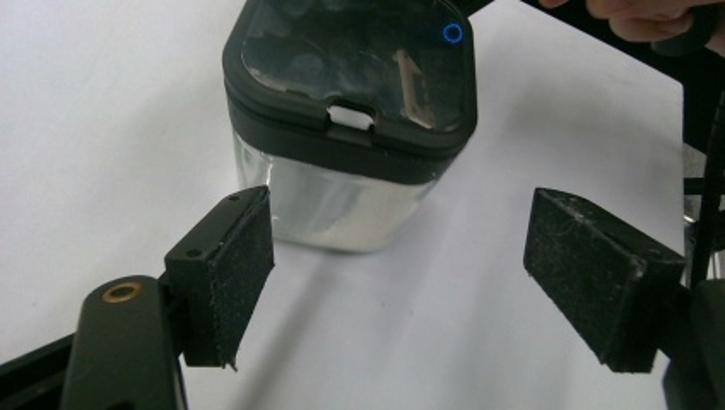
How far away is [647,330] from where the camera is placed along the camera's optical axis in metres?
0.071

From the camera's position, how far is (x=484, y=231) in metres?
0.192

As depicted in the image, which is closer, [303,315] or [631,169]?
[303,315]

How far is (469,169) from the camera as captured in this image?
21.0 centimetres

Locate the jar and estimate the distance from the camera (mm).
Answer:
[351,120], 103 mm

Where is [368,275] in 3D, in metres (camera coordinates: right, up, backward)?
(0.004, -0.032, -0.167)

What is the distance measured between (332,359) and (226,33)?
0.191 m

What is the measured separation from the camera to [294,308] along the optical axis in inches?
6.04

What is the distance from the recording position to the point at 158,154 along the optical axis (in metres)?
0.173

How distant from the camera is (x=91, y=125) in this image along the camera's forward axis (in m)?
0.172

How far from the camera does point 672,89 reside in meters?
0.297

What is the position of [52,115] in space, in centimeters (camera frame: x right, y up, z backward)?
(-14.3, 4.1, -17.1)

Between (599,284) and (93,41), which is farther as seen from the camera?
(93,41)

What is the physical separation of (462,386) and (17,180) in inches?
8.07

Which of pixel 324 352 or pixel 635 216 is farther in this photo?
pixel 635 216

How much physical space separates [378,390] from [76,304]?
120 millimetres

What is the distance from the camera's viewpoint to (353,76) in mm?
108

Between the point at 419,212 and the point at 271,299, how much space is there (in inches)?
3.30
